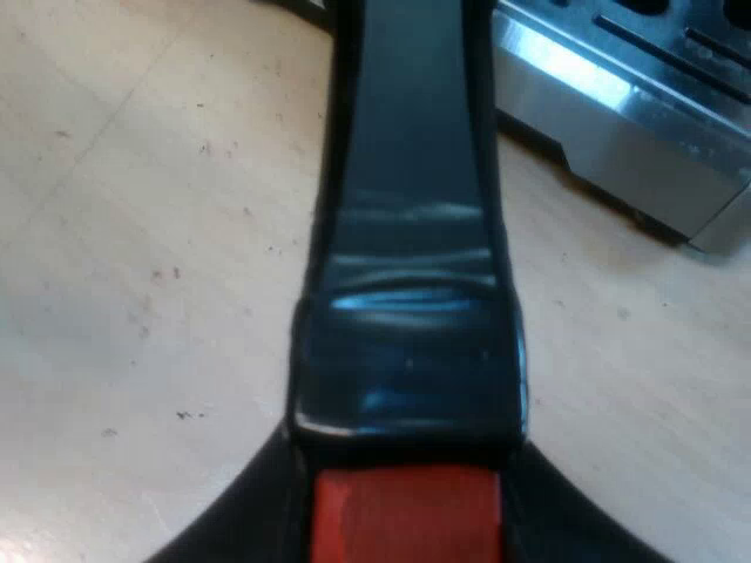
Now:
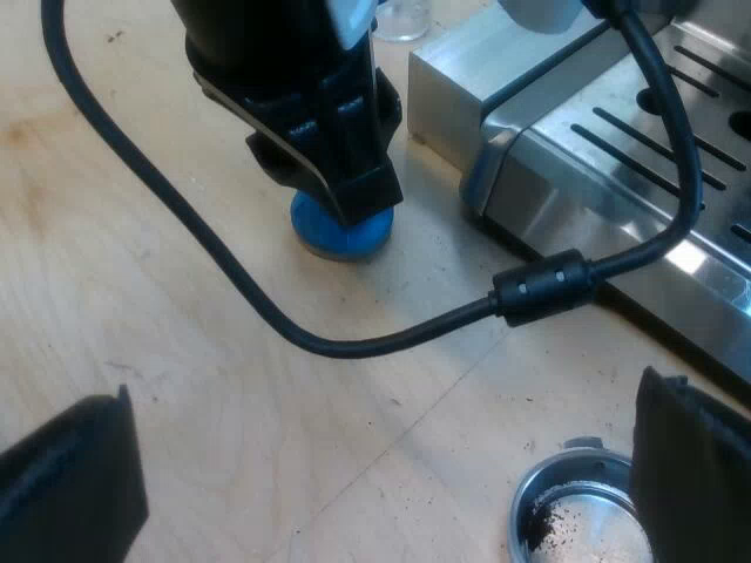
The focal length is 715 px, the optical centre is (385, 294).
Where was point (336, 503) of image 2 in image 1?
[18, 238]
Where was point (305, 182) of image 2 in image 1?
out of view
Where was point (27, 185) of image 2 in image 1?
out of view
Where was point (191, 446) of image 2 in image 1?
out of view
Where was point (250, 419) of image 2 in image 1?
out of view
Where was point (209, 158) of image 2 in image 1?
out of view
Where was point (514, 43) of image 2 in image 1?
out of view
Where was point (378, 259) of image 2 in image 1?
out of view
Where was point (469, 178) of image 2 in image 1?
out of view
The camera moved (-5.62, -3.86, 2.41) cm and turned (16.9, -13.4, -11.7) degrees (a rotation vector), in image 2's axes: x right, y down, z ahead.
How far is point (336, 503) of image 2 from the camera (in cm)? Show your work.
In image 1: (18, 238)
Lens distortion: small
Without the rotation = (18, 238) rotated by (-16.9, 13.4, 11.7) degrees = (204, 394)
Parallax in x = 204 − 336 = -132 px
Pixels from centre = 204 − 385 = -181 px
Depth = (focal length × move right − pixels from centre × move ahead) ÷ parallax = (715 × (-5.62) − (-181) × 2.41) ÷ (-132) = (-4018.3 − (-436.21)) ÷ (-132) = -3582.09 ÷ (-132) = 27.1 cm
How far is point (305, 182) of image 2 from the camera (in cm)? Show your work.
In image 1: out of view, so can't triangulate
Estimated depth ≈ 25.7 cm
